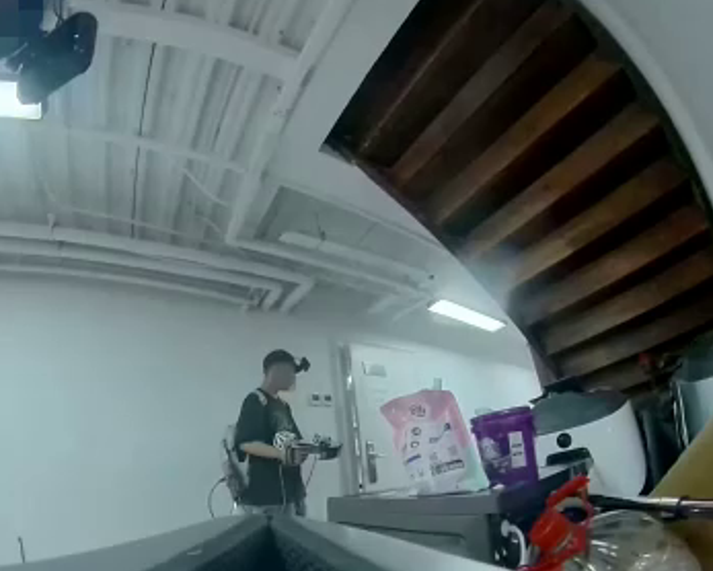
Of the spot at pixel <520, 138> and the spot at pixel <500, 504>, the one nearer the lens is the spot at pixel <500, 504>.
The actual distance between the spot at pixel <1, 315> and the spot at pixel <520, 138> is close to 329 cm.
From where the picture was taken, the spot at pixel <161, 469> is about 143 cm away.
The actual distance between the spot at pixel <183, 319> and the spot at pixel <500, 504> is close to 228 cm.
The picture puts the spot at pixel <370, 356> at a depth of 289 cm.
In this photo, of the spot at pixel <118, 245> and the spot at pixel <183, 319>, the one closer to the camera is the spot at pixel <118, 245>.
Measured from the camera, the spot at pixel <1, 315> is 128 cm away.
